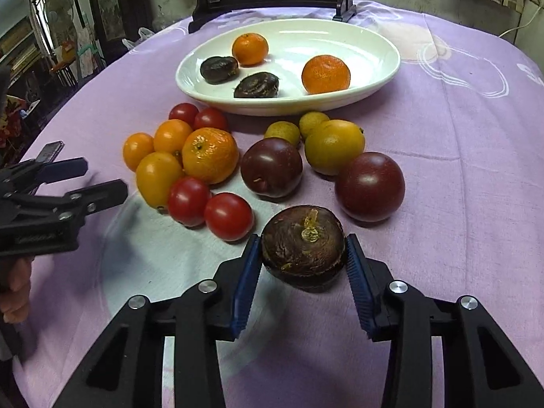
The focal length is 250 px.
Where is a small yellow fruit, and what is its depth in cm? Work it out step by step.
Pixel: (286, 131)
Endpoints: (268, 127), (300, 136)
Size in pixels = sqrt((300 - 268)^2 + (136 - 127)^2) = 33 px
Real size ≈ 2.4 cm
Distance = focal length * real size / size in pixels = 250 * 2.4 / 33 = 18.2 cm
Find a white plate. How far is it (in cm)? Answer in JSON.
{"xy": [372, 59], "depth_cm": 26.6}
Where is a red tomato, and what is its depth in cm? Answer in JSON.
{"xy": [228, 213], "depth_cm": 13.2}
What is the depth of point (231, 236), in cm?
13.2
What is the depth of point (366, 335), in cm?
10.5
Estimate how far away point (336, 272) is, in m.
0.105
